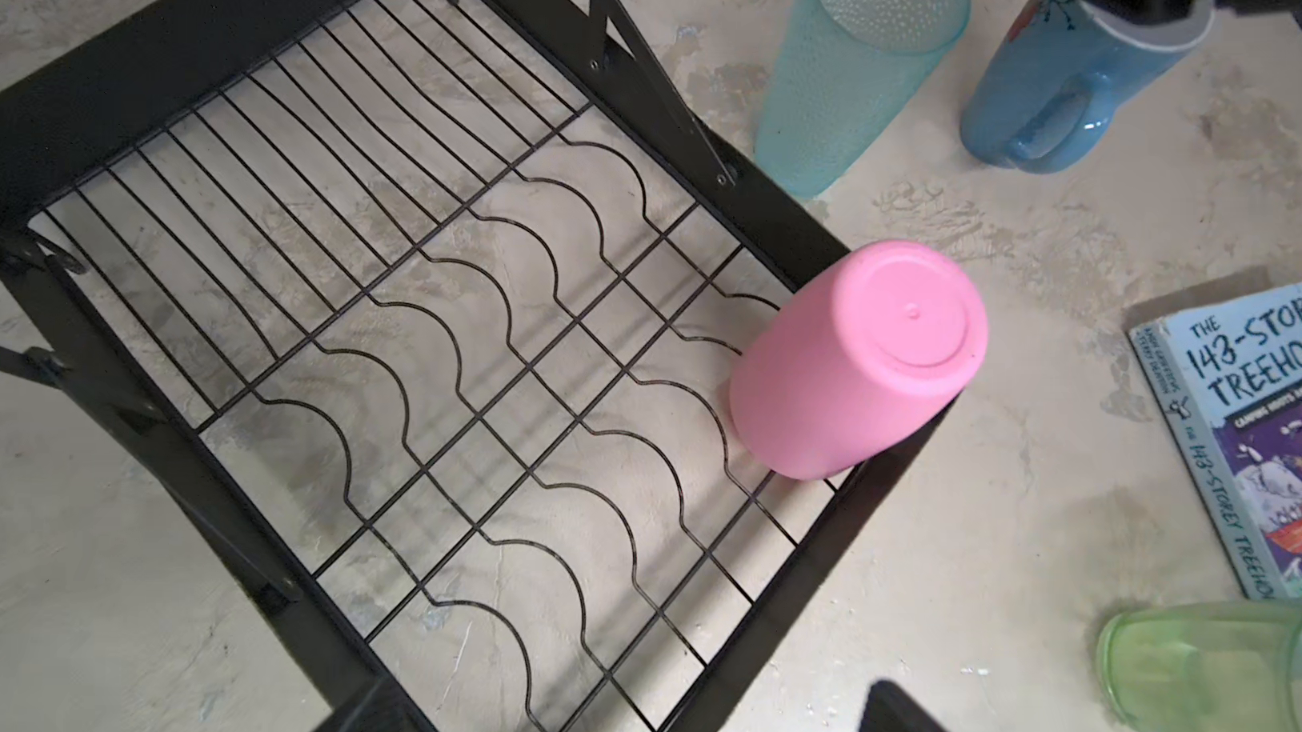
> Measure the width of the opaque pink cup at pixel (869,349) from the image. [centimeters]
6.7 centimeters
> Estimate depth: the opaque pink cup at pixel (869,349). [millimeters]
189 millimeters
